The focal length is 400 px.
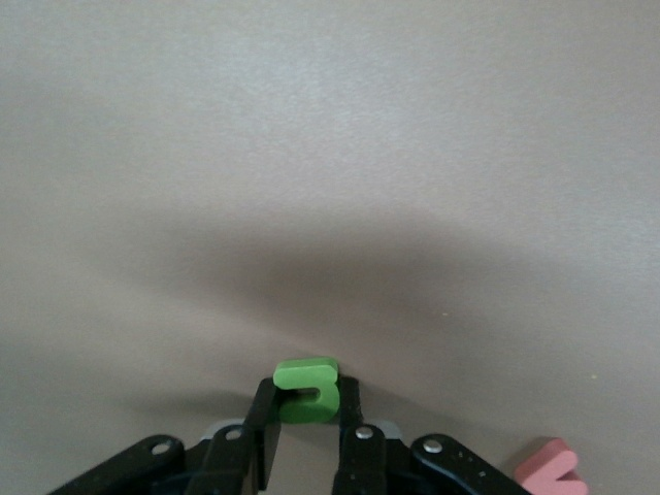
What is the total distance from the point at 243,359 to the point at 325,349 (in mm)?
32

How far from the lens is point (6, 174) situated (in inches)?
5.69

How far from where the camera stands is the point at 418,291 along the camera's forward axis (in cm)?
14.9

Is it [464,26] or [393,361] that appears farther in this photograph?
[393,361]

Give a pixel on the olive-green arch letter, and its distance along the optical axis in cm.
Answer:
(306,388), 15.6 cm

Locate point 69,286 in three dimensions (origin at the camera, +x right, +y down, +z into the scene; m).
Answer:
(-0.101, 0.013, 0.151)

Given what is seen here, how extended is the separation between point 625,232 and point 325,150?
11.3 centimetres

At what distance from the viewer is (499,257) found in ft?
0.480

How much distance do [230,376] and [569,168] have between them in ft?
0.484

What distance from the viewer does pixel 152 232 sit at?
0.147 meters

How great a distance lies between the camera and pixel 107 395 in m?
0.159

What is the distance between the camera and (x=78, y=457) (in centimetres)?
16.3

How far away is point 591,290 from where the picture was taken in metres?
0.148

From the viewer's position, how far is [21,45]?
0.450 feet

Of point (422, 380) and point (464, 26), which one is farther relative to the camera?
point (422, 380)

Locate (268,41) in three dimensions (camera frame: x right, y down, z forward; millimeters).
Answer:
(-22, -72, 135)

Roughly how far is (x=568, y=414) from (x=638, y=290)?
2.15 inches
